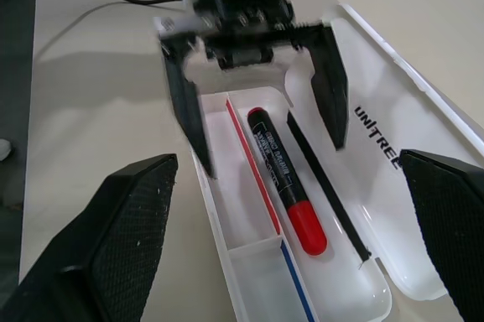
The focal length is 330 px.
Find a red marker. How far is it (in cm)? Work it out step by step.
Location: (299, 208)
Edges: (276, 186), (297, 176)
Apparent size = √((297 - 276)² + (186 - 176)²) = 23 px
Physical size ≈ 1.6 cm
Depth = focal length · physical size / apparent size = 330 · 1.6 / 23 = 23.0 cm
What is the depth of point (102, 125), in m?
0.274
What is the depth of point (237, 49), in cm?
18.3
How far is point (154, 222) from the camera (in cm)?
8.3
